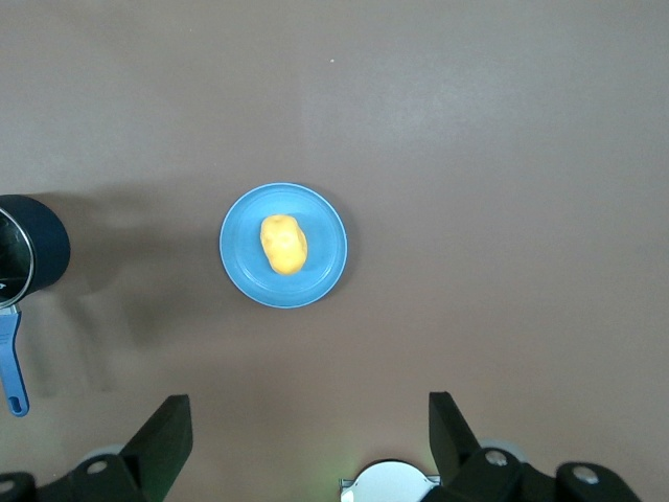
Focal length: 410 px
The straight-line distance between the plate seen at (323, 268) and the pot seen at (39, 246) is 420 mm.
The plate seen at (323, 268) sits 633 mm from the camera.
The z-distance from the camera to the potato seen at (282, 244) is 574 mm.
